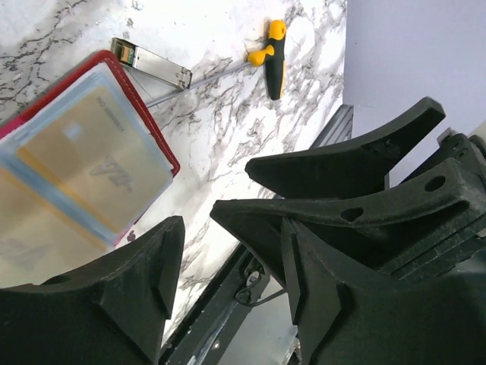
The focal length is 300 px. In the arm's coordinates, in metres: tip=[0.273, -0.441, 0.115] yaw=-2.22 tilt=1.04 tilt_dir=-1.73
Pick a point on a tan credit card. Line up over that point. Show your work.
Tan credit card: at (89, 152)
Where the gripper would land: (122, 182)
Error right in the picture ≈ -0.017 m
Error up in the picture ≈ 0.026 m
Picture right, in the arm's axes = (cos(yaw), sin(yaw)) = (cos(-2.22), sin(-2.22)) = (-0.605, -0.797)
Picture up, in the arm's axes = (-sin(yaw), cos(yaw)) = (0.797, -0.605)
Move = error right × picture right + error up × picture up = -0.017 × (-0.605, -0.797) + 0.026 × (0.797, -0.605) = (0.031, -0.002) m
Target = tip + move = (0.273, -0.441) + (0.031, -0.002) = (0.304, -0.443) m
Length of the move = √(0.031² + (-0.002)²) = 0.031 m
Lined up already (within 0.02 m)? 0.031 ≥ 0.02, so no
